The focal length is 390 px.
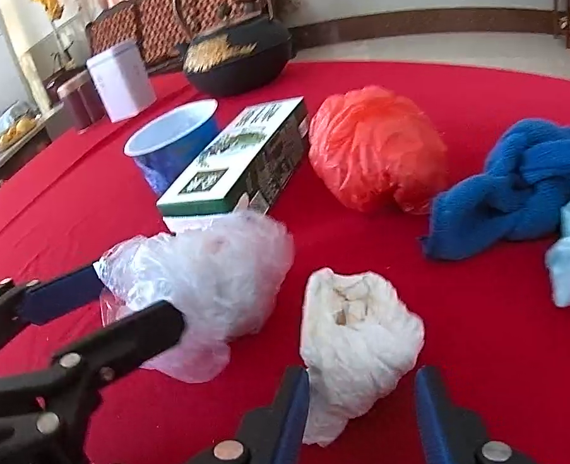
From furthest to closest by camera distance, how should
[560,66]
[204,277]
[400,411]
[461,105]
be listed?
[560,66] → [461,105] → [204,277] → [400,411]

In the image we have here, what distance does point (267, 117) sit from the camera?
273mm

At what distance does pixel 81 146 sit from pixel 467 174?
0.588 metres

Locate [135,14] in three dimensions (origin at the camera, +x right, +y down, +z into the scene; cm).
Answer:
(-118.4, -162.4, 241.8)

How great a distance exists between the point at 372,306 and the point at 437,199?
6.6 cm

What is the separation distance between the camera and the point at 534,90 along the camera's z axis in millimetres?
295

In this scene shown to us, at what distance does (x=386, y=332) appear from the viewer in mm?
111

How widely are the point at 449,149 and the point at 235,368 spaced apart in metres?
0.197

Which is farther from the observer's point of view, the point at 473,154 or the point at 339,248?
the point at 473,154

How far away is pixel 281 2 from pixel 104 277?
266.8 centimetres

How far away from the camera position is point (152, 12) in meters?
2.389

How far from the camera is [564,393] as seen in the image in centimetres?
10.2

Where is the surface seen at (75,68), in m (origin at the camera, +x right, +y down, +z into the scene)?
(-1.815, -1.390, 2.715)

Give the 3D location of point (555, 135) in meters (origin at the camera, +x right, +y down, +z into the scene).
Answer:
(0.128, -0.052, 0.150)

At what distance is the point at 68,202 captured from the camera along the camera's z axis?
39.9 cm

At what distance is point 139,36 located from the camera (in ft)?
8.225

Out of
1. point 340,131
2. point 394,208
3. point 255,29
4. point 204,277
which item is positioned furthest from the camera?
point 255,29

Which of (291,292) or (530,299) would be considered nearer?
(530,299)

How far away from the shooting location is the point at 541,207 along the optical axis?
14.8cm

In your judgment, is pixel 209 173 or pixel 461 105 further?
pixel 461 105

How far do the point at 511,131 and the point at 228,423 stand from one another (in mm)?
186

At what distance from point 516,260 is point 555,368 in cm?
5.9

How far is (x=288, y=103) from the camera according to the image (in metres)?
0.284
